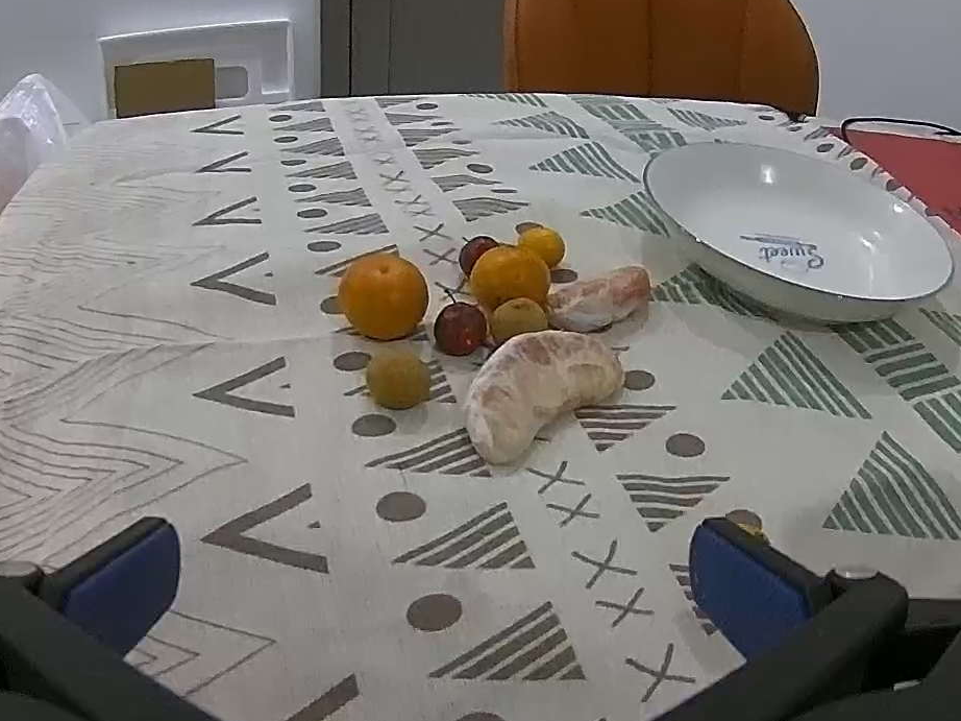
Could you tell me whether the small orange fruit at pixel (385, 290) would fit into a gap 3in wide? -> Yes
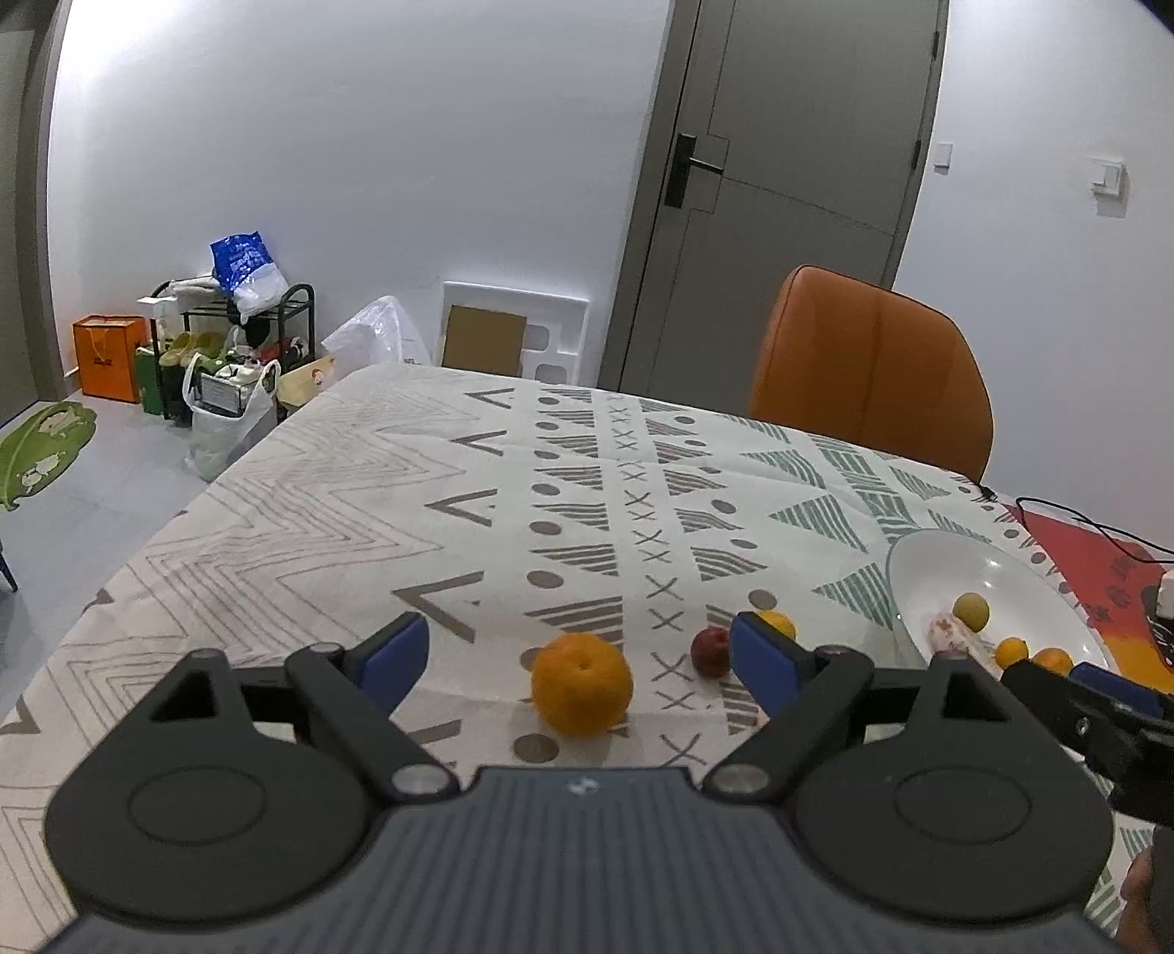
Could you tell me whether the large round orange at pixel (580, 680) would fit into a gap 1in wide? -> No
